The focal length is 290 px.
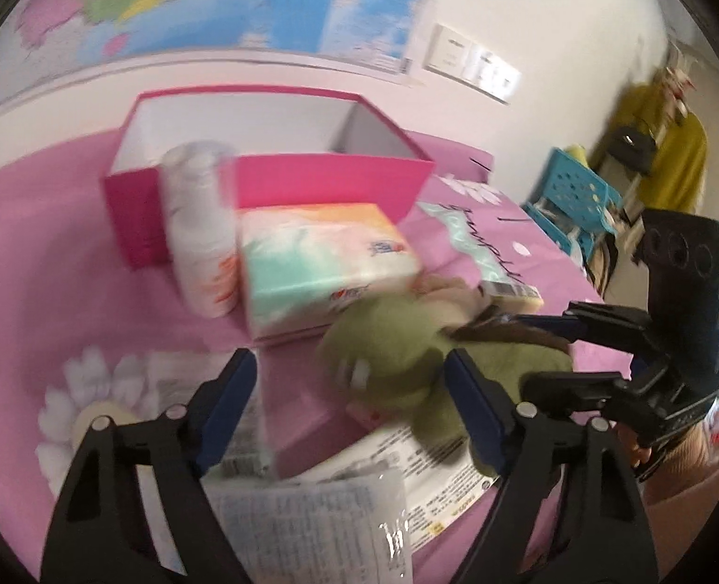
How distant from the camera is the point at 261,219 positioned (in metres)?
0.186

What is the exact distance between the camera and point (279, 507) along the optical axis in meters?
0.105

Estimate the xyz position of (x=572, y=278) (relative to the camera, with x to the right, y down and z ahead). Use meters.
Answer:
(0.372, -0.018, 0.401)

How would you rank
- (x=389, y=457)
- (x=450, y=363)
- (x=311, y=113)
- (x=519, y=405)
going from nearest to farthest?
1. (x=519, y=405)
2. (x=450, y=363)
3. (x=389, y=457)
4. (x=311, y=113)

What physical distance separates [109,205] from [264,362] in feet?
0.509

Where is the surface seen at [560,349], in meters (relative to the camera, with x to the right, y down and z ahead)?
(0.099, 0.030, 0.115)

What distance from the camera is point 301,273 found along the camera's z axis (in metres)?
0.167

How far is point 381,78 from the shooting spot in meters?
0.348

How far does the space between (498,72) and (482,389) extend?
59.6 centimetres

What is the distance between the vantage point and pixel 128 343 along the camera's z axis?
144mm

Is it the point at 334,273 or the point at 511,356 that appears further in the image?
the point at 334,273

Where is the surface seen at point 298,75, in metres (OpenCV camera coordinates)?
(-0.080, -0.290, 0.300)

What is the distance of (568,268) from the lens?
0.417 m

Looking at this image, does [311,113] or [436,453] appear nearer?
[436,453]

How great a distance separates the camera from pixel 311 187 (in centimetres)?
21.2

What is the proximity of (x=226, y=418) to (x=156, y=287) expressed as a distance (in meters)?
0.160

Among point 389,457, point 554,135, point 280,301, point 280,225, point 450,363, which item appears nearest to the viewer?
point 450,363

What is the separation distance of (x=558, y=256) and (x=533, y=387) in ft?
1.475

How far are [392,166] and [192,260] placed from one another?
0.177m

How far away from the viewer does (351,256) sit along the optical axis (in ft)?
0.614

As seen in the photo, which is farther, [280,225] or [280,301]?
[280,225]

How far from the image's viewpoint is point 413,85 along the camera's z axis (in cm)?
37.4

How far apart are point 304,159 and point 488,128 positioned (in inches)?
20.47
